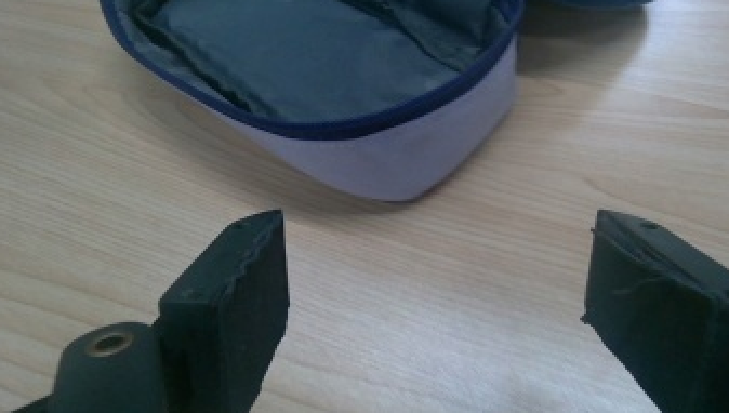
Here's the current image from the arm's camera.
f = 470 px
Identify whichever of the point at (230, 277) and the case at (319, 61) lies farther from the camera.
The case at (319, 61).

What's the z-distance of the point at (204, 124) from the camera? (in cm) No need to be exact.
24 cm.

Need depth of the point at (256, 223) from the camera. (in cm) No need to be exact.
10 cm.

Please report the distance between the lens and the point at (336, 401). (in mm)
147 mm.

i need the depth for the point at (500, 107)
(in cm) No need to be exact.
19 cm.

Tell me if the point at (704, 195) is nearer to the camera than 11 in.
Yes.

